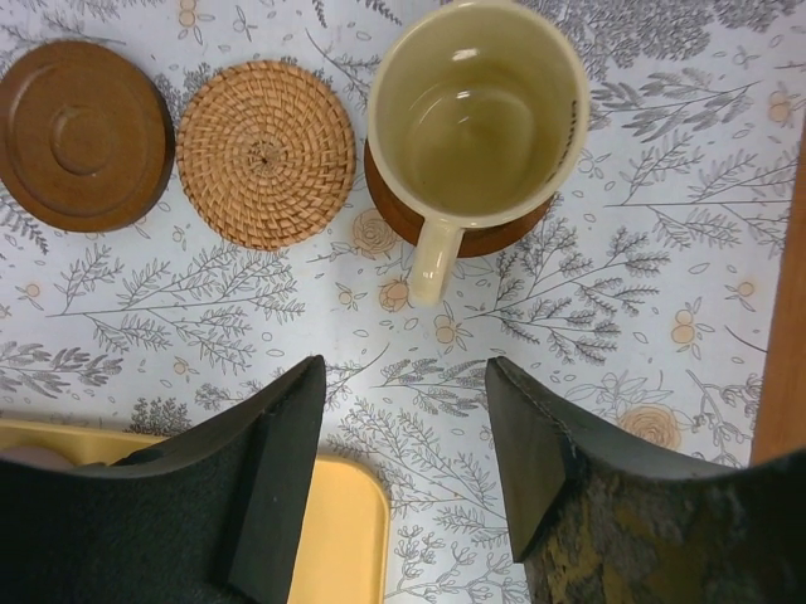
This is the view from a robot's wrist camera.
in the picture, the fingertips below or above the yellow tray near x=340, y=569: above
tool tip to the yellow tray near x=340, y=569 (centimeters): 23.2
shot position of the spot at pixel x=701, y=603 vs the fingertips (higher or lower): lower
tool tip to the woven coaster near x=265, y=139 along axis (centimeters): 17.5
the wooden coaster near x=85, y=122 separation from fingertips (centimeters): 26.9
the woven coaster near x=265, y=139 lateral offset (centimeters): left 8.2
